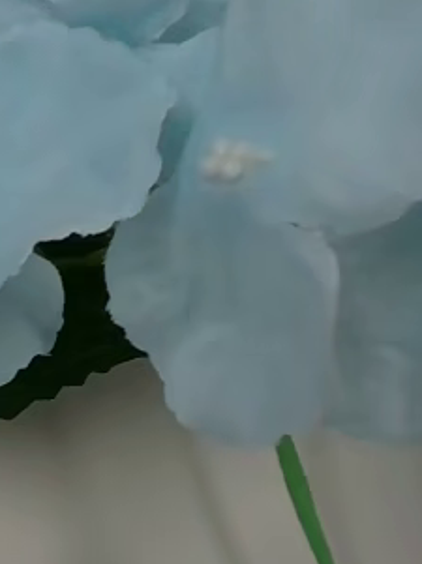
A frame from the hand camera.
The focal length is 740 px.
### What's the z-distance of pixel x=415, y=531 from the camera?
~18.8 cm.

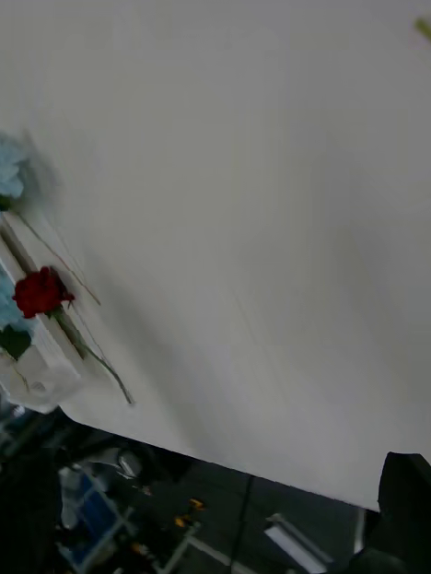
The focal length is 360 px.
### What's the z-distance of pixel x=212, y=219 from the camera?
~35.1 cm.

